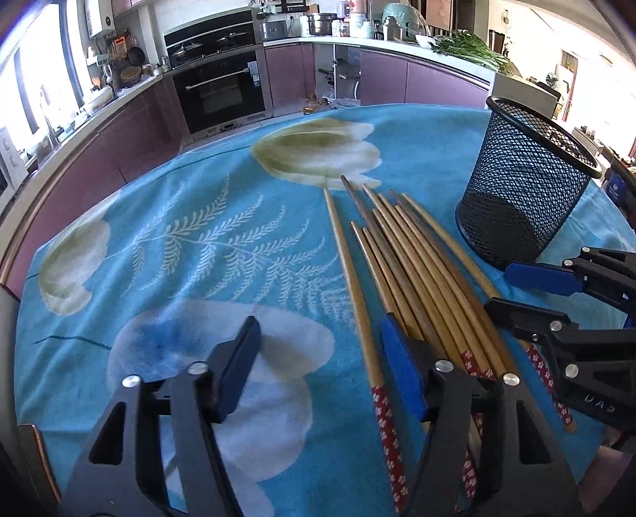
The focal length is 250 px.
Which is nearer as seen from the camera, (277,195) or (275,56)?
(277,195)

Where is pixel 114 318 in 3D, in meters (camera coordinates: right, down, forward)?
(-0.150, 0.044, 0.126)

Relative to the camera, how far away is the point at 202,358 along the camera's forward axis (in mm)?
114

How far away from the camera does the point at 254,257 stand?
15.4cm

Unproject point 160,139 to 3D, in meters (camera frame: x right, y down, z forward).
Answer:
(-1.133, -0.828, 1.311)

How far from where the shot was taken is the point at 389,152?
8.82 inches

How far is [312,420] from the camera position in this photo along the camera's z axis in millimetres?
96

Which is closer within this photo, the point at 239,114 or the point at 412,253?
the point at 412,253

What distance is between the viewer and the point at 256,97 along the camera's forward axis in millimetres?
1865

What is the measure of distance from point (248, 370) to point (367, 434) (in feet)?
0.206

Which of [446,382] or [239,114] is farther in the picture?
[239,114]

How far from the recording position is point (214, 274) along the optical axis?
0.482 feet

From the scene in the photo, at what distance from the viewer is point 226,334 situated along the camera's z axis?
123mm

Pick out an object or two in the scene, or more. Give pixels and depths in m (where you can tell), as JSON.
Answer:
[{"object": "empty black mesh cup", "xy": [525, 187]}, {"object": "oven", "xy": [219, 92], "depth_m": 1.675}, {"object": "blue flowered cloth", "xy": [191, 247], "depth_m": 0.161}, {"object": "round table", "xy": [192, 278], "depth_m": 0.145}]

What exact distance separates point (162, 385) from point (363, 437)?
0.289ft

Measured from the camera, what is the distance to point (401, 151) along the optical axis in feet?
0.737

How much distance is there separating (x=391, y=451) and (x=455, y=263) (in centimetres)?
12.0

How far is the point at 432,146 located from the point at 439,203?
100 millimetres
